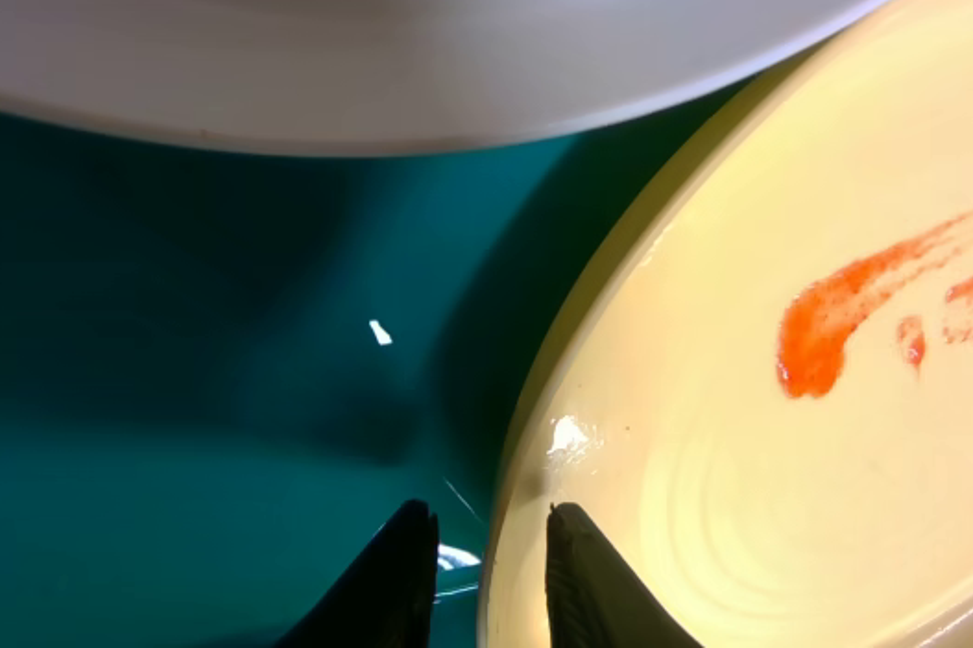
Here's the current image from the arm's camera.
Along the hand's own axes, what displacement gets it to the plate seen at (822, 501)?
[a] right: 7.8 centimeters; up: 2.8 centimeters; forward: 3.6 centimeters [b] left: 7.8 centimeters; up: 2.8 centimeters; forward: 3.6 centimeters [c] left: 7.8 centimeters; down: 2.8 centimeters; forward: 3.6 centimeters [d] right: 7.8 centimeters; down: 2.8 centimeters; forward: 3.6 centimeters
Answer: [d] right: 7.8 centimeters; down: 2.8 centimeters; forward: 3.6 centimeters
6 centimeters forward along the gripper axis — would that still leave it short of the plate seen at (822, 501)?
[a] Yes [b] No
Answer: [b] No
